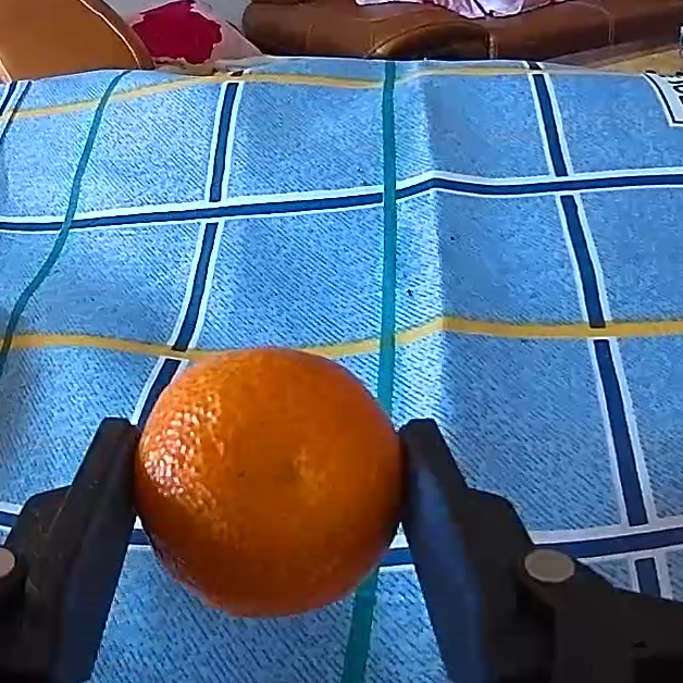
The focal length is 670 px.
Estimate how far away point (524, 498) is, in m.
0.172
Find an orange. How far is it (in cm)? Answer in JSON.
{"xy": [270, 458], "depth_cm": 9.8}
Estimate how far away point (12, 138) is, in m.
0.362
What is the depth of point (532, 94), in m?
0.293
